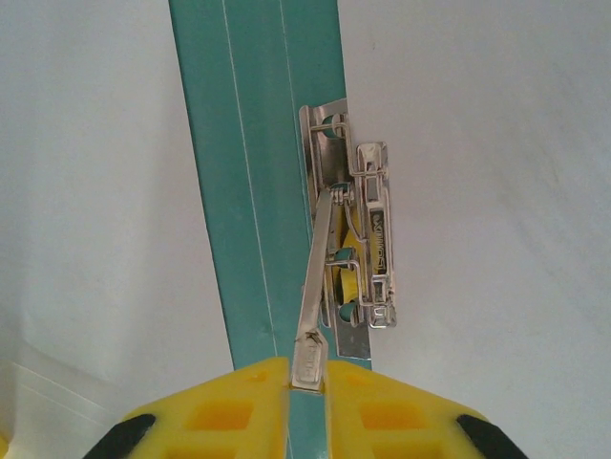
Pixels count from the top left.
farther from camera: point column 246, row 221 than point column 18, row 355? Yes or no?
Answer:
no
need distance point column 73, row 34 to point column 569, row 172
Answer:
18.7 cm
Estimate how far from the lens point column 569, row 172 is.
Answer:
13.2 cm
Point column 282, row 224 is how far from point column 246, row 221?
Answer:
1.4 cm
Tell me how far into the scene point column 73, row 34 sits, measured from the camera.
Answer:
13.8 cm
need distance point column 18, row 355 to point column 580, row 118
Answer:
24.9 cm
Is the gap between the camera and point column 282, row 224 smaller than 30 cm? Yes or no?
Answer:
yes
